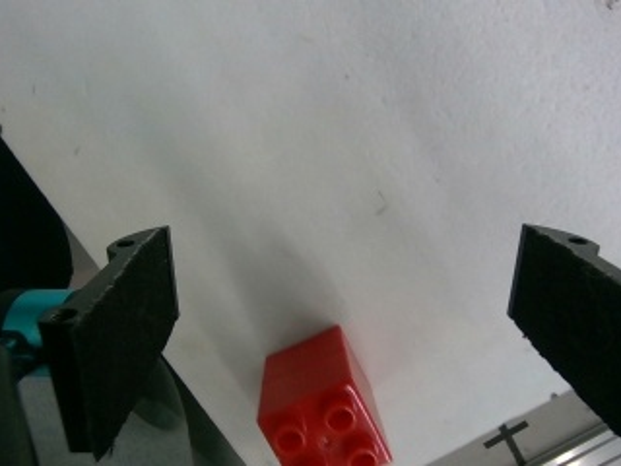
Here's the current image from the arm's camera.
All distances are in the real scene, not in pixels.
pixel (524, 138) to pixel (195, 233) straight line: 0.125 meters
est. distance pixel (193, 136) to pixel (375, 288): 0.087 meters
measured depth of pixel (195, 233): 0.155 meters
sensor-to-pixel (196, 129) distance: 0.149 meters
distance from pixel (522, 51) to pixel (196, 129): 0.118 meters
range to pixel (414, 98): 0.150 meters
